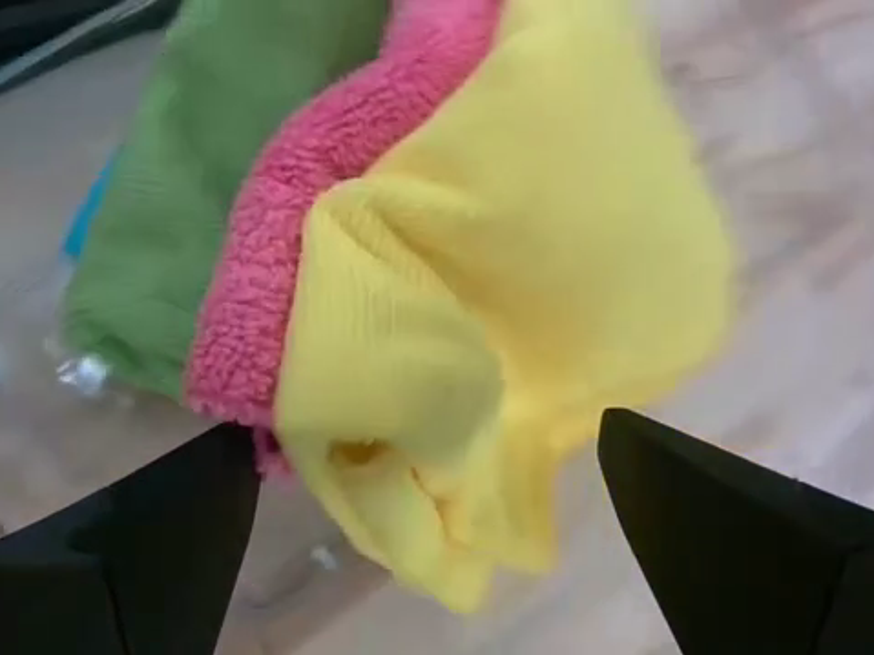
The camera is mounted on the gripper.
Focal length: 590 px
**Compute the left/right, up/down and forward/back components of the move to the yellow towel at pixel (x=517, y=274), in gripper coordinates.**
0.018 m to the right, 0.027 m up, 0.017 m forward

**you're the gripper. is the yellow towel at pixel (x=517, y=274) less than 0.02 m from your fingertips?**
no

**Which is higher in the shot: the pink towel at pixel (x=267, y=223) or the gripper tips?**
the pink towel at pixel (x=267, y=223)

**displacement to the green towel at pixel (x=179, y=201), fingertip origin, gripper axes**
0.058 m to the left, 0.036 m up, 0.050 m forward

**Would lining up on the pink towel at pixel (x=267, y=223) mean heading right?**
no

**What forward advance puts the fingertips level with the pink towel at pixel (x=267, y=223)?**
around 0.008 m

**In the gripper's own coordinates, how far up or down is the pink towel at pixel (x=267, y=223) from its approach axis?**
0.038 m up

